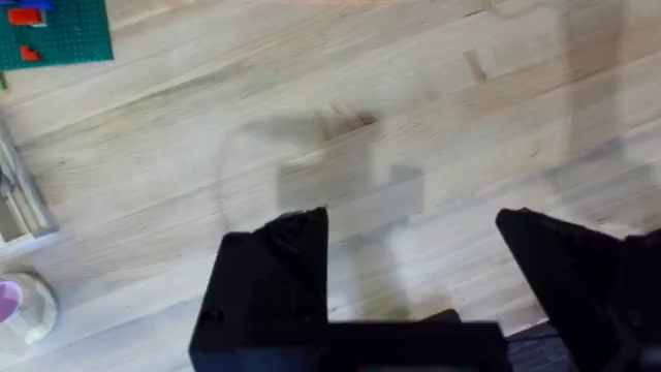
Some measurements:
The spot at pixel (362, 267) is 0.0 cm above the table.
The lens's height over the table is 51.7 cm.
